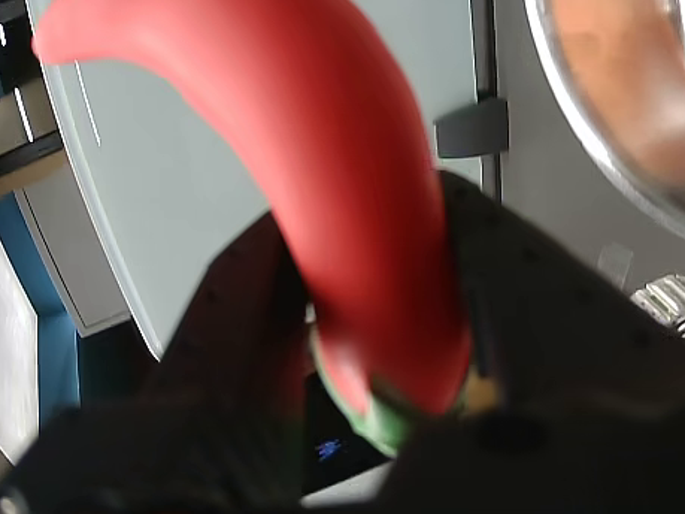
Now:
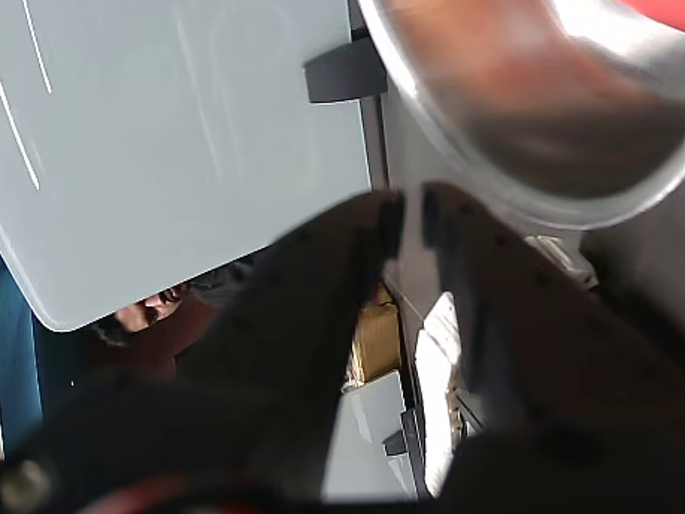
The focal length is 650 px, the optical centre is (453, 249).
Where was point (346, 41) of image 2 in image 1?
[472, 101]
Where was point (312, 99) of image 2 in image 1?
[441, 154]
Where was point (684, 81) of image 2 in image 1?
out of view
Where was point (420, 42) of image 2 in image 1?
[597, 105]
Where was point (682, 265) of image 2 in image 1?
out of view
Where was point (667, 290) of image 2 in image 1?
out of view
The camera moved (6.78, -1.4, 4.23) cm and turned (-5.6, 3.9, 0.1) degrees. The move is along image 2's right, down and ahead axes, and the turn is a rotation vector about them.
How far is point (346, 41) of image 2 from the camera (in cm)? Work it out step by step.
Match in image 1: (472, 101)
Lens distortion: too large to triangulate
Estimated depth: about 51.3 cm
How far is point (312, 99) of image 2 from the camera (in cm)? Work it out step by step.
Match in image 1: (441, 154)
Lens distortion: too large to triangulate
Estimated depth: about 51.8 cm
